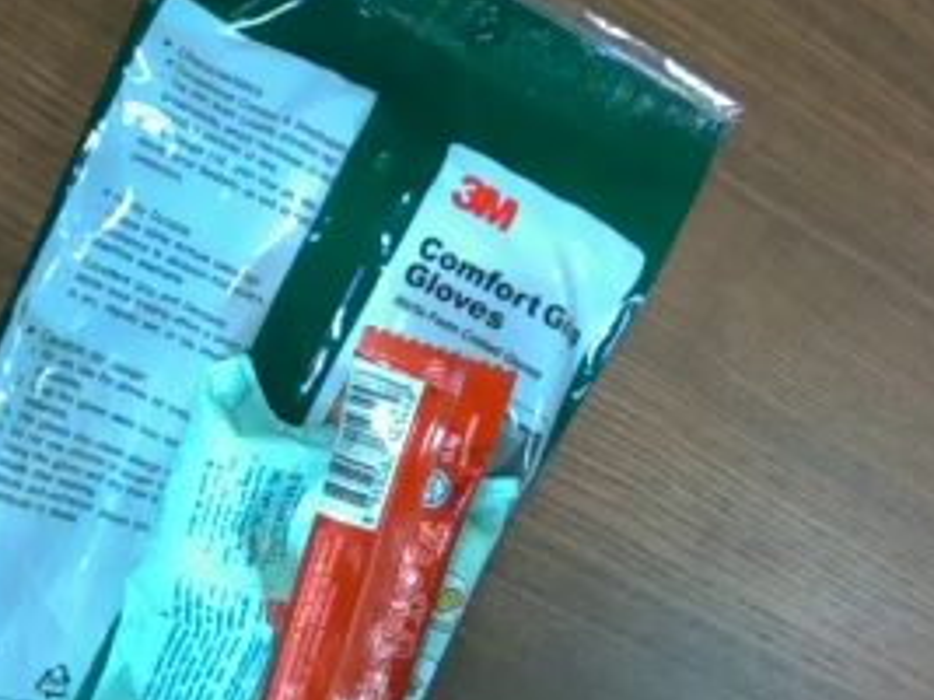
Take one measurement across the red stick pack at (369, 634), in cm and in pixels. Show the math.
Physical size ≈ 2.6 cm
Endpoints: (293, 610), (416, 650)
Size in pixels = √((416 - 293)² + (650 - 610)²) = 129 px
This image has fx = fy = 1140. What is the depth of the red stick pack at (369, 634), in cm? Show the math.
Depth = focal length · physical size / size in pixels = 1140 · 2.6 / 129 = 23.0 cm
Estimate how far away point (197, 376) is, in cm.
25.4
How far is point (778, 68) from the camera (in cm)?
29.6
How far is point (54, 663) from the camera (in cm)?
25.2
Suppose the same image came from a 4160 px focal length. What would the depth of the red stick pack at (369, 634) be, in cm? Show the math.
Depth = focal length · physical size / size in pixels = 4160 · 2.6 / 129 = 83.8 cm
